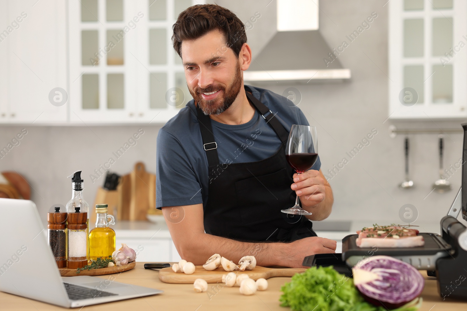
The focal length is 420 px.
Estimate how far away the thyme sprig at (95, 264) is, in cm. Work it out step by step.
Endpoints: (77, 268), (114, 261)
Real size ≈ 11.4 cm
Size in pixels = √((114 − 77)² + (268 − 261)²) = 38 px
Distance from the camera = focal length × real size / size in pixels = 420 × 11.4 / 38 = 126.0 cm
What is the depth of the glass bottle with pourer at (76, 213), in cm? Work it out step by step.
Endpoints: (77, 171), (77, 267)
Real size ≈ 28.8 cm
Size in pixels = 267 − 171 = 96 px
Distance from the camera = focal length × real size / size in pixels = 420 × 28.8 / 96 = 126.0 cm
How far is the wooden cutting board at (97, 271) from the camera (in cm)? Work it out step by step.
Endpoints: (59, 272), (134, 266)
Real size ≈ 22.0 cm
Size in pixels = √((134 − 59)² + (272 − 266)²) = 75 px
Distance from the camera = focal length × real size / size in pixels = 420 × 22.0 / 75 = 123.2 cm
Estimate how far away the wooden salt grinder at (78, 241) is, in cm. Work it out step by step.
Endpoints: (77, 206), (77, 268)
Real size ≈ 18.0 cm
Size in pixels = 268 − 206 = 62 px
Distance from the camera = focal length × real size / size in pixels = 420 × 18.0 / 62 = 121.9 cm
